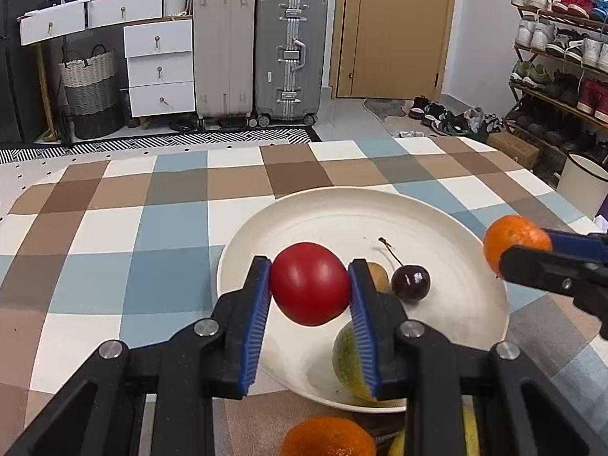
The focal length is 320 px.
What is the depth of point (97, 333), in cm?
15.6
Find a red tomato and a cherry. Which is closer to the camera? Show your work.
Red tomato: at (310, 290), depth ~ 10.1 cm
Cherry: at (412, 282), depth ~ 19.2 cm
Compare the depths: 10.1 < 19.2
Closer to the camera: red tomato
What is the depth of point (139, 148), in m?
1.342
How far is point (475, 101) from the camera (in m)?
2.035
